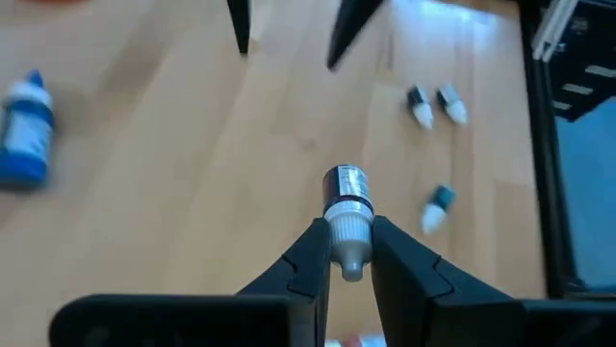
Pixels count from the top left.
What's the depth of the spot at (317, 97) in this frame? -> 13.5 inches.
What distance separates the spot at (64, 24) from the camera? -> 13.7 inches.
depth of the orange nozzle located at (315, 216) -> No orange nozzle in this image.
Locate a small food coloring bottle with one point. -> (347, 189)
